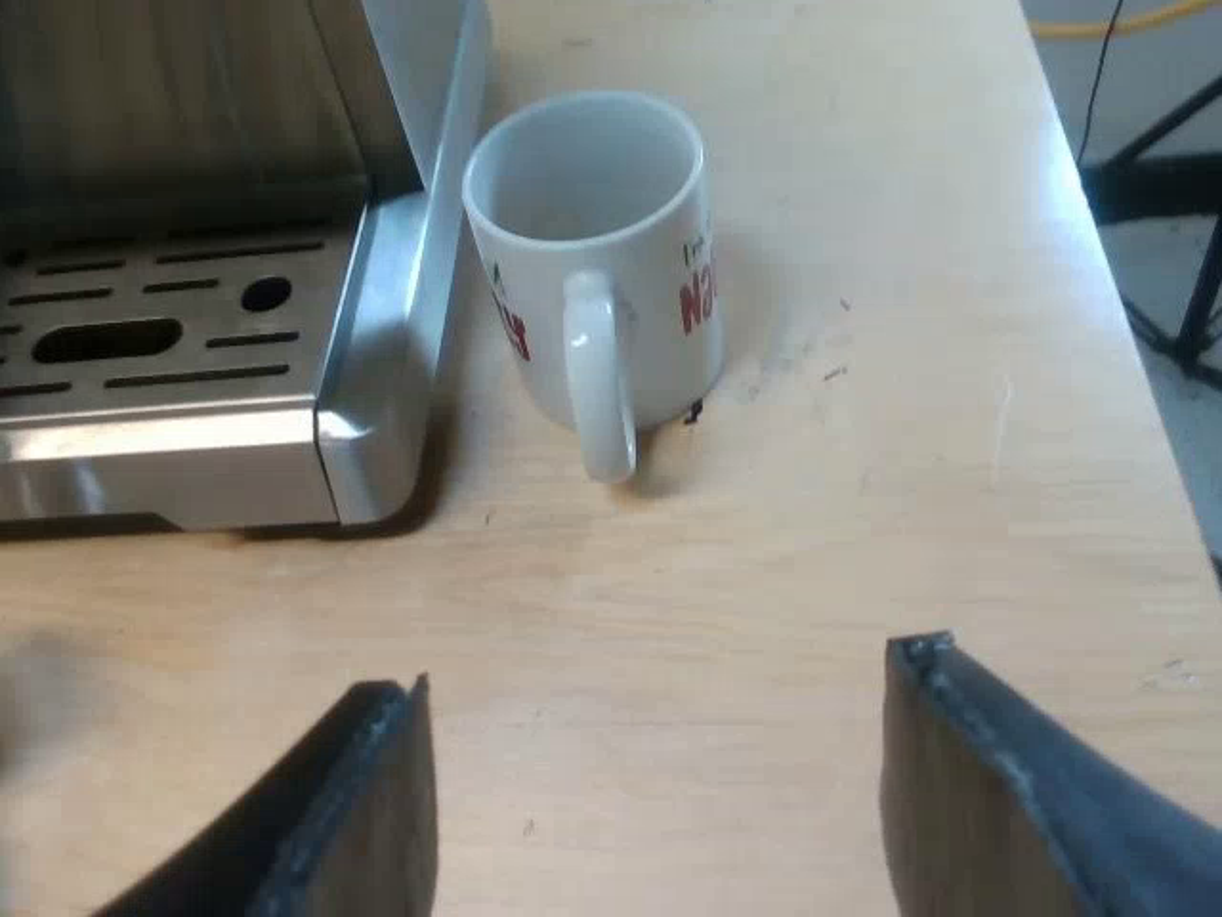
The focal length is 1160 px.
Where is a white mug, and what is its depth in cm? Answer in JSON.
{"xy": [592, 268], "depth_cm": 36.7}
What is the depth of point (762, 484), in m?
0.41
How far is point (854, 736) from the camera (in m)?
0.35
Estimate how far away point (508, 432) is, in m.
0.44
